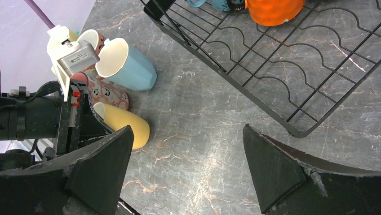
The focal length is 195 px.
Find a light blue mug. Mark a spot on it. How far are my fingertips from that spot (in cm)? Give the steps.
Where the fingertips would meet: at (187, 130), depth ≈ 15.0 cm
Light blue mug: at (127, 62), depth ≈ 34.8 cm
Ahead = object depth − fingertip depth = 34.8 − 15.0 = 19.8 cm
Right of the fingertips ≈ -10.9 cm
Down from the fingertips ≈ -9.8 cm
Distance = √(ahead² + right² + down²) = √(19.8² + (-10.9)² + (-9.8)²) = 24.6 cm
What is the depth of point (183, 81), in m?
0.41
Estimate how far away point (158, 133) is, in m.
0.41
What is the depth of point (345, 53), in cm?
29.6
